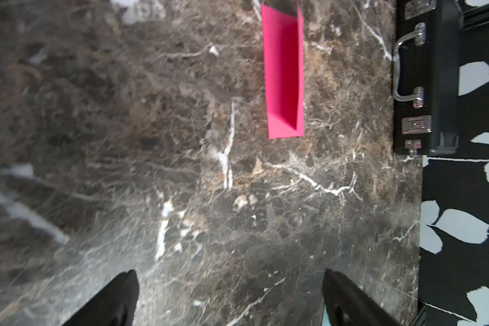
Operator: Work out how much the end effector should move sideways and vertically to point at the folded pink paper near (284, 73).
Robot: Right: 5.5 centimeters, up: 7.2 centimeters.
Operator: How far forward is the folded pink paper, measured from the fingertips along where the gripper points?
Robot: 16.6 centimeters.
